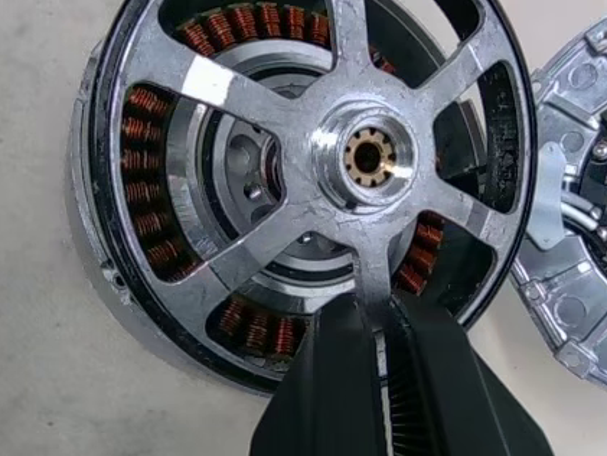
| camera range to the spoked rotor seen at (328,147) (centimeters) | 9.2 |
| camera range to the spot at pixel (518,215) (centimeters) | 12.0 |
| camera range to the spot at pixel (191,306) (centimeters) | 9.9 |
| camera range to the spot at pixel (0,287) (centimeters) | 11.2 |
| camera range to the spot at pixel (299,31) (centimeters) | 12.6 |
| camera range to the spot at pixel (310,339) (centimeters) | 8.1 |
